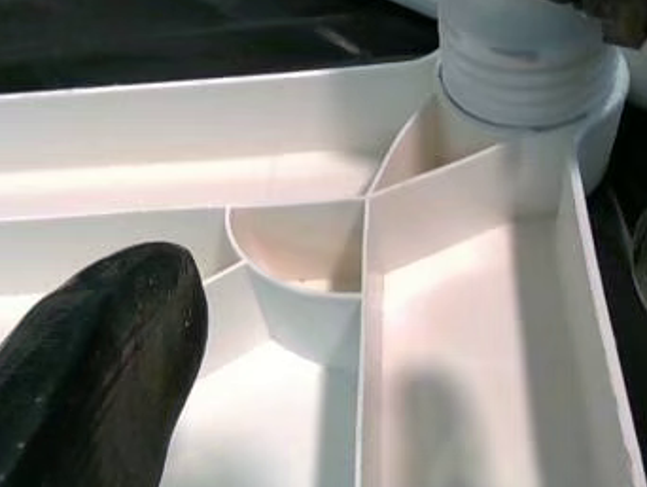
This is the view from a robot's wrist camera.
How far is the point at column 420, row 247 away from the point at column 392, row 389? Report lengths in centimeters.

Roughly 3.8cm in a straight line.

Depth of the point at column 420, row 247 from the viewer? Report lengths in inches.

7.6in.

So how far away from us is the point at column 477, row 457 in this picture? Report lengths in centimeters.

The point at column 477, row 457 sits about 16.1cm away.

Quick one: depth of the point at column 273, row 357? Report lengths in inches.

The depth is 7.4in.

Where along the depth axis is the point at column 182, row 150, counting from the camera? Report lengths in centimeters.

Roughly 24.4cm from the viewpoint.

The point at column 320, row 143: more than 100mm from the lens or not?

yes

